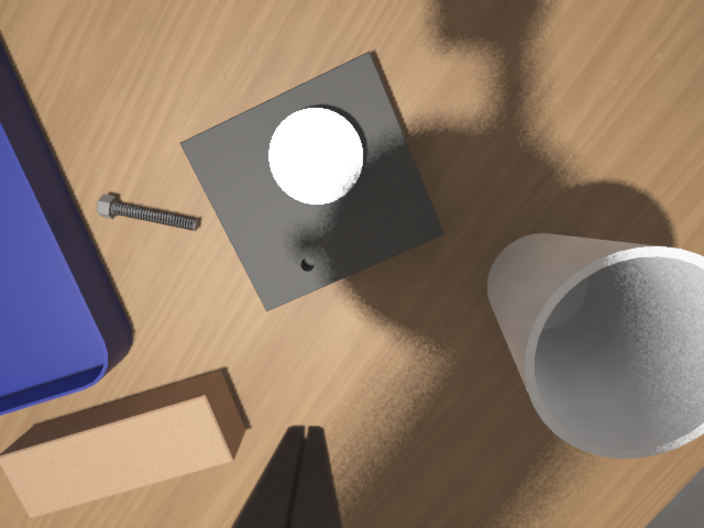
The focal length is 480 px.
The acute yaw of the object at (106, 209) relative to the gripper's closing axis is 11 degrees.
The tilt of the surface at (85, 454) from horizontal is 0 degrees.
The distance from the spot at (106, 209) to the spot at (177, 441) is 11.1 cm.
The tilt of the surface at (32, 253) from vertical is 90 degrees.
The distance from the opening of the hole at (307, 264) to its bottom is 0.8 cm.
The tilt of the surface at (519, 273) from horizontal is 83 degrees.
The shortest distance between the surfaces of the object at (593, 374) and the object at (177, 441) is 13.3 cm.
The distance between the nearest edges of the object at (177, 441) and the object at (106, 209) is 7.1 cm.
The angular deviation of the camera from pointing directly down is 13 degrees.
